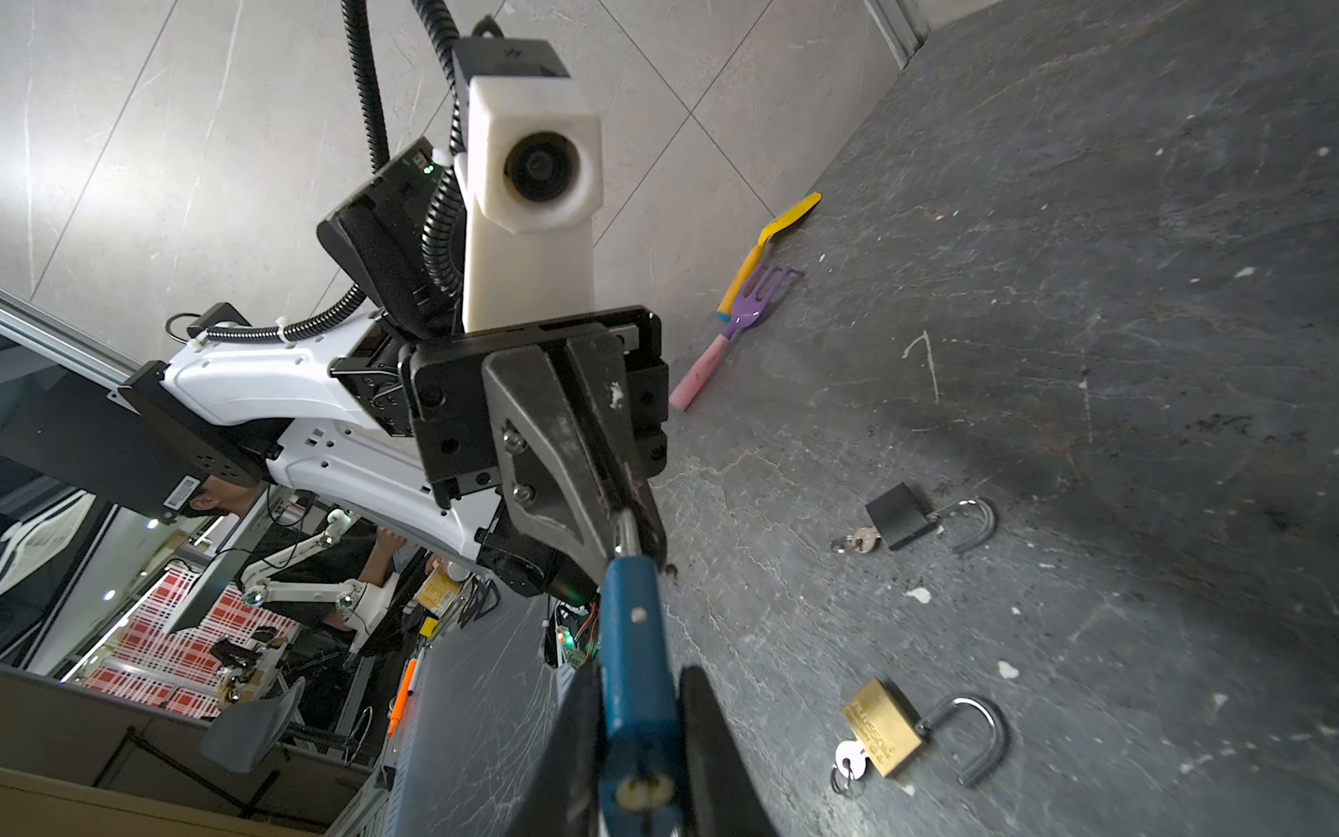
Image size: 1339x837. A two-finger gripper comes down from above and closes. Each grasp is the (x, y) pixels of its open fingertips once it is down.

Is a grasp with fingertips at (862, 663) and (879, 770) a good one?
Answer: No

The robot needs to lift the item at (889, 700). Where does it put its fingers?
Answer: [[852, 797], [958, 647]]

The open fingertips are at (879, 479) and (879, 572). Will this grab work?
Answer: No

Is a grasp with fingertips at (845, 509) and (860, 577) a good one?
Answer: No

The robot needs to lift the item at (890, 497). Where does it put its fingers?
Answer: [[901, 474], [902, 570]]

